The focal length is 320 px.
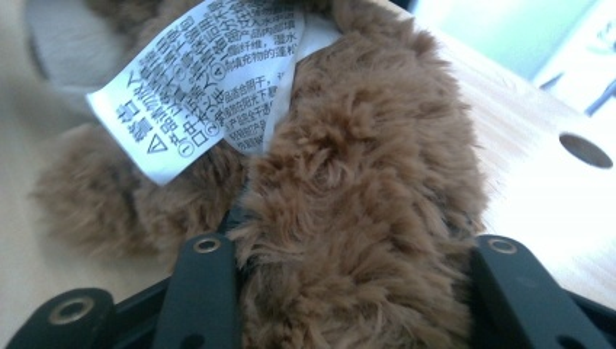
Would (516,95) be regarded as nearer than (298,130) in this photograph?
No

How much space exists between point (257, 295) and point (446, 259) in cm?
4.2

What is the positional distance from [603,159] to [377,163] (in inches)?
14.11

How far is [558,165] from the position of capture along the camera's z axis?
0.28 metres

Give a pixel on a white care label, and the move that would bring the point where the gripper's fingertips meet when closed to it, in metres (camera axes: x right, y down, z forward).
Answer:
(202, 80), offset (-0.041, -0.035, -0.017)

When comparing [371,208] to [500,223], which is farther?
[500,223]

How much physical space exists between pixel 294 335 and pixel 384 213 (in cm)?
3.2

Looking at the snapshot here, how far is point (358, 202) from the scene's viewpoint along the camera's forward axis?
0.07m

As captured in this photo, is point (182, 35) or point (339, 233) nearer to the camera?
point (339, 233)

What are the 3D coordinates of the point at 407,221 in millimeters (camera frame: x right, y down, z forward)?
(22, 11, 70)

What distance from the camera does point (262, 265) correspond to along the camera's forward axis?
0.231 ft

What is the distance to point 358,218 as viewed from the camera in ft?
0.23

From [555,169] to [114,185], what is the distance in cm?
33.5

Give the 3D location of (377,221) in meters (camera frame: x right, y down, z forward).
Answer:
(0.016, 0.011, 0.071)

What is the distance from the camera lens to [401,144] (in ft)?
0.25

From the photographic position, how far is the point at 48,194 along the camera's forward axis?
0.12m

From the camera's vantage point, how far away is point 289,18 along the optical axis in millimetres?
95

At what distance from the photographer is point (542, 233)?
222 mm
